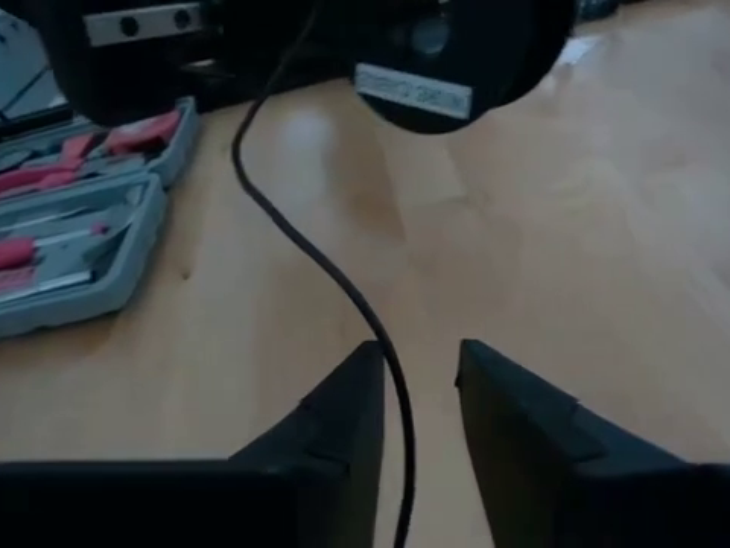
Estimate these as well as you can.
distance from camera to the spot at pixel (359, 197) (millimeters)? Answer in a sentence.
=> The depth of the spot at pixel (359, 197) is 321 mm.
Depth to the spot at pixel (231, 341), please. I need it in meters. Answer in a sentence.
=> The spot at pixel (231, 341) has a depth from the camera of 0.254 m.
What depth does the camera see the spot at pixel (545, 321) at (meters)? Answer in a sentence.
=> The spot at pixel (545, 321) lies at roughly 0.221 m from the camera.
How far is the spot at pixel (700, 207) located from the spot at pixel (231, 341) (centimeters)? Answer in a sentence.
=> Taking depth into account, the spot at pixel (700, 207) and the spot at pixel (231, 341) are 25.1 cm apart.
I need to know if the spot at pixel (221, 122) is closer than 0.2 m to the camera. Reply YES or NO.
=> NO
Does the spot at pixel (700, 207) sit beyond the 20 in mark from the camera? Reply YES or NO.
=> NO
